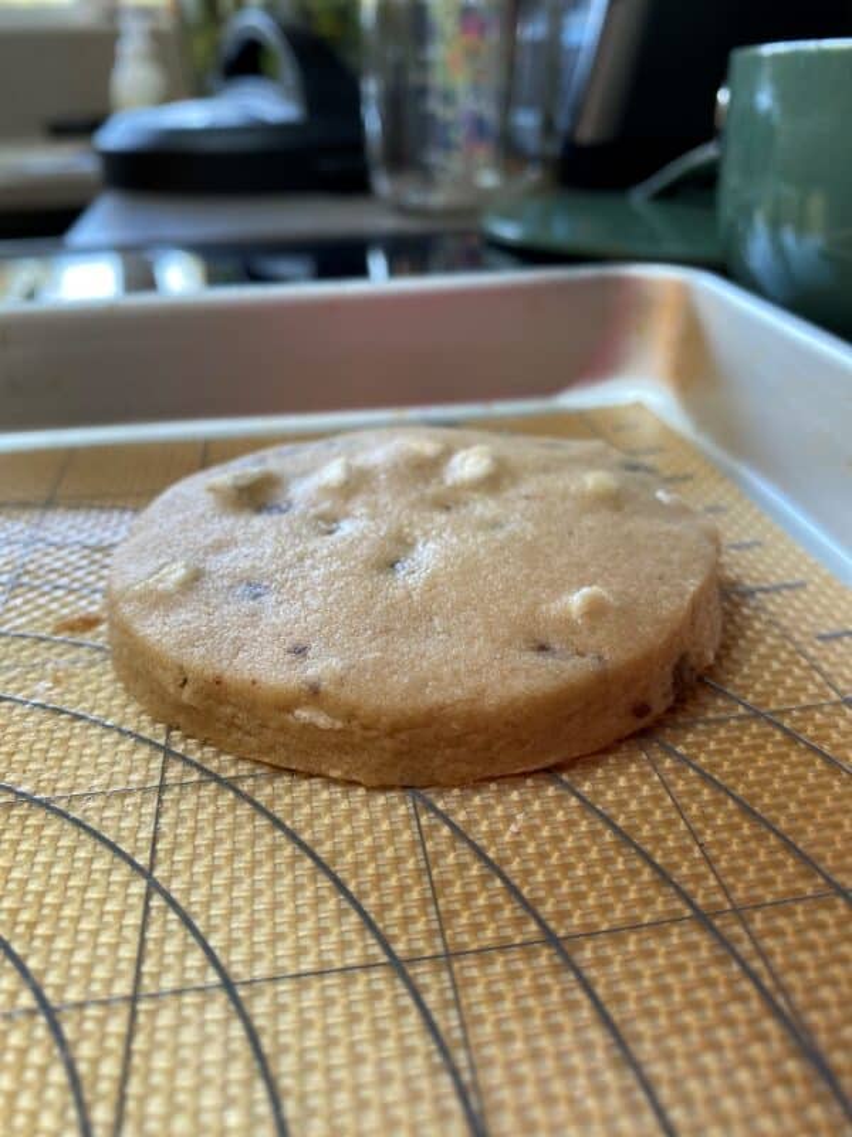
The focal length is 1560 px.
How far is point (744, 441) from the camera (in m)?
0.25
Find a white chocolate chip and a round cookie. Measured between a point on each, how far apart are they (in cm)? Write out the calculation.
White chocolate chip: at (242, 485), depth ~ 21.5 cm
Round cookie: at (415, 603), depth ~ 18.9 cm
Gap across the image ~ 2.9 cm
Depth gap = 21.5 - 18.9 = 2.6 cm
Straight-line distance = sqrt(gap across the image**2 + depth gap**2) = sqrt(2.9**2 + 2.6**2) = 3.9 cm
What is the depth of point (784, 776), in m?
0.18
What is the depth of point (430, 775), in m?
0.18
